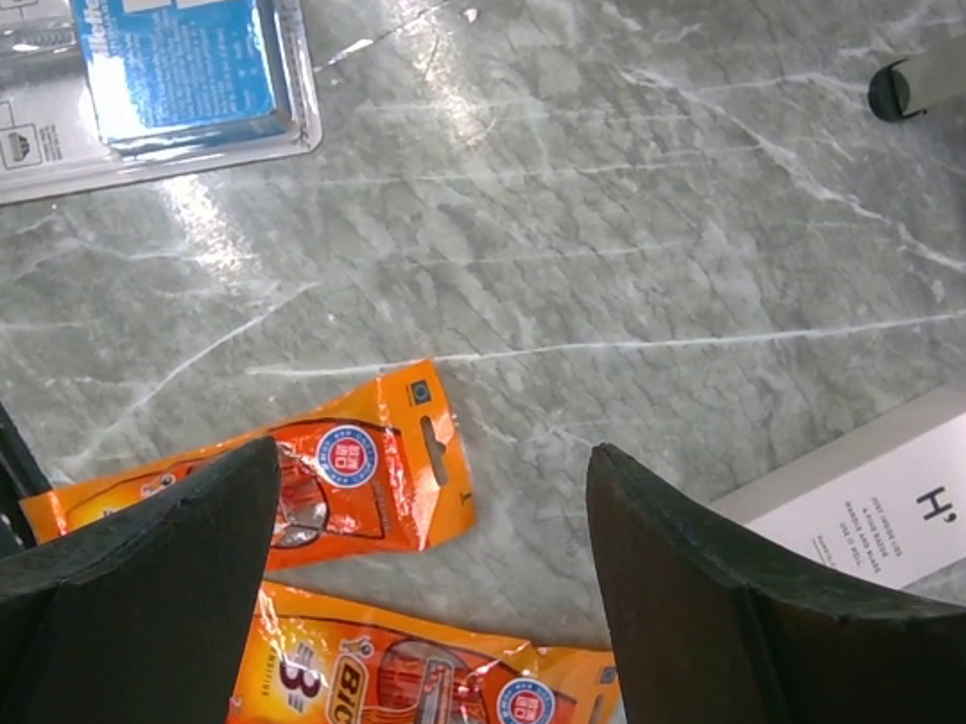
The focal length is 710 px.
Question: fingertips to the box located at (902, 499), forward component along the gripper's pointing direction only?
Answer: 60 mm.

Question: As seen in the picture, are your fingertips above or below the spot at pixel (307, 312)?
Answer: Below.

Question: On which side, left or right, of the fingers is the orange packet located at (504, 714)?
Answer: Right.

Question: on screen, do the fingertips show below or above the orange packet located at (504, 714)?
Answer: Above.

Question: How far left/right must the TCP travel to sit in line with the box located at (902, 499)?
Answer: Right: 186 mm.

